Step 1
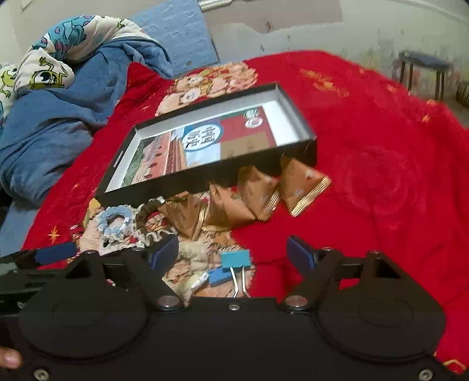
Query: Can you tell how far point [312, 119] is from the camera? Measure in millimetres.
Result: 322 mm
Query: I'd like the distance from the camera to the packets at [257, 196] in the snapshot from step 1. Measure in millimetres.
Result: 220 mm
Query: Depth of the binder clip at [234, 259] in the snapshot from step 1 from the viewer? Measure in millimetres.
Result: 188 mm
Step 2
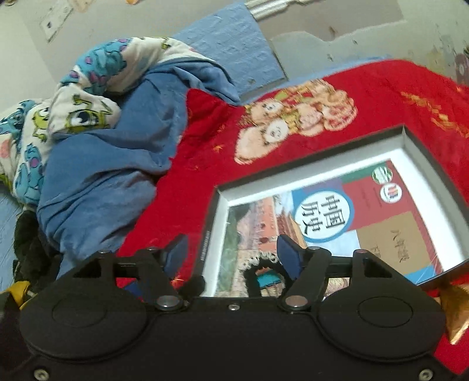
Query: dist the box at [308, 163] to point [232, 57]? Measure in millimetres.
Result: 726 mm
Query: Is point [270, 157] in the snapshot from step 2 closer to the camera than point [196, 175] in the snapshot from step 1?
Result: Nope
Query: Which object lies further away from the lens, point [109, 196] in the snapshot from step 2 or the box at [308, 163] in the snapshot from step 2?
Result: Point [109, 196] in the snapshot from step 2
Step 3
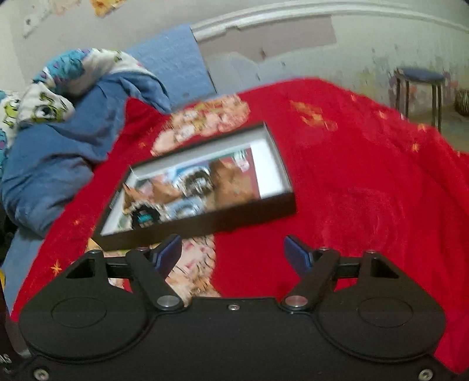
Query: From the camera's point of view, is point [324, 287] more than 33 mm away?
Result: Yep
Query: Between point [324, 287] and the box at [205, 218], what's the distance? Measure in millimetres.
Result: 213 mm
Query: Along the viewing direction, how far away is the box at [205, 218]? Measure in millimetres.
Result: 265 mm
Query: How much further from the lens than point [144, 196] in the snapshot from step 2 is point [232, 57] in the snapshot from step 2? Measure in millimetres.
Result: 318 mm
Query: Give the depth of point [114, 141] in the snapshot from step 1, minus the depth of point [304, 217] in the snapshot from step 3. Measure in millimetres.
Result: 234 mm
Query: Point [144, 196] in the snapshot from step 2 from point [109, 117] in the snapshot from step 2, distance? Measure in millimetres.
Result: 258 mm
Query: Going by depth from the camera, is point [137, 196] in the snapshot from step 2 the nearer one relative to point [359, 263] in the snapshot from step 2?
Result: Nope
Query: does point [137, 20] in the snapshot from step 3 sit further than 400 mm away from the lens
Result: Yep
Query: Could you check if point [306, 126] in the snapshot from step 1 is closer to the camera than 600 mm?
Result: Yep
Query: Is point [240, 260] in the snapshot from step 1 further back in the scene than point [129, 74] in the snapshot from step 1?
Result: Nope
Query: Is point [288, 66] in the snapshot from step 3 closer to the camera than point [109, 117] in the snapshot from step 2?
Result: Nope
